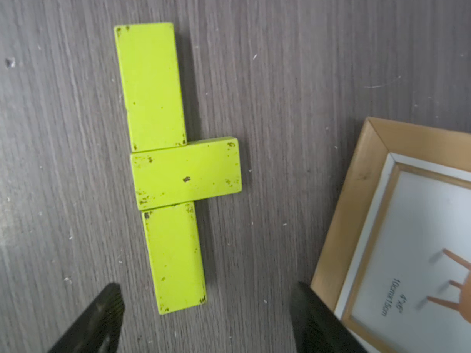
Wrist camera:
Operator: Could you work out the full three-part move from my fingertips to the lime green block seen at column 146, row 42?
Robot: 3.5 centimeters left, 7.4 centimeters up, 7.5 centimeters forward
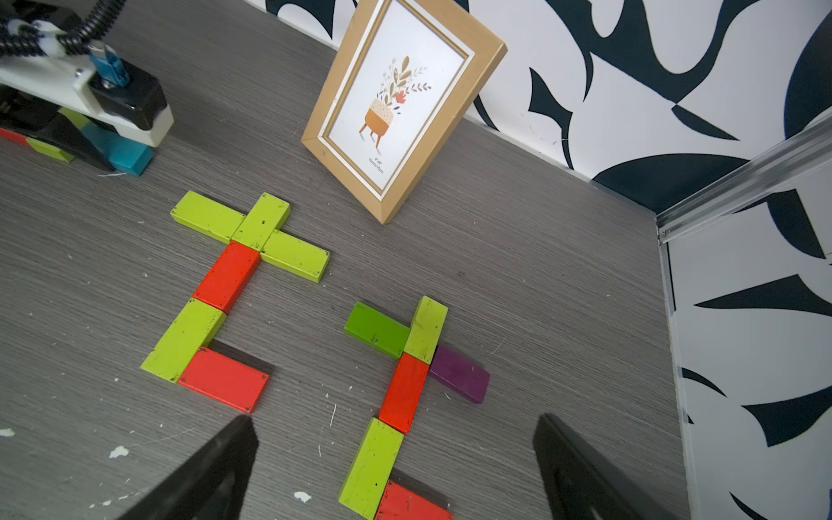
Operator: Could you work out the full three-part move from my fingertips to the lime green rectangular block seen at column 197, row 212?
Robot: 20.2 centimeters left, 0.2 centimeters up, 21.2 centimeters forward
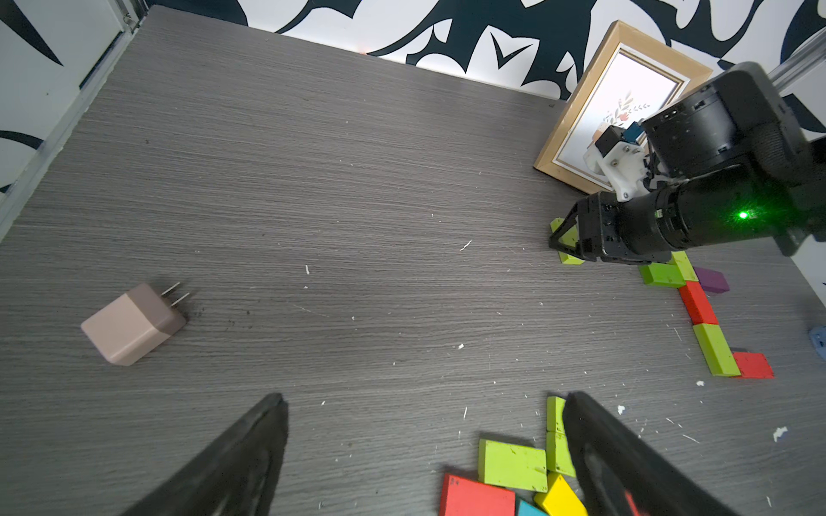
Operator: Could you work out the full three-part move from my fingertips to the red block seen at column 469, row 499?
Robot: 3.8 centimeters right, 18.5 centimeters down, 5.9 centimeters forward
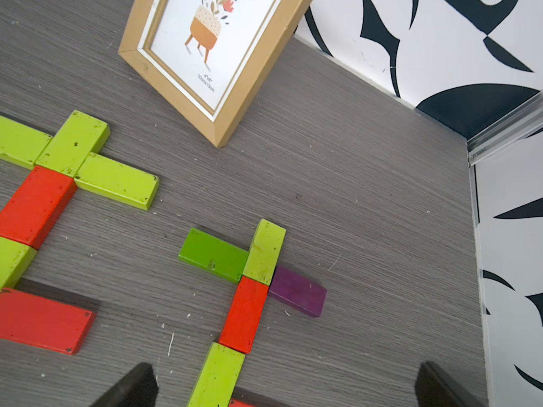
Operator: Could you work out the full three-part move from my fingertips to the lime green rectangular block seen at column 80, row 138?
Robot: 19.2 centimeters left, 4.1 centimeters up, 18.5 centimeters forward
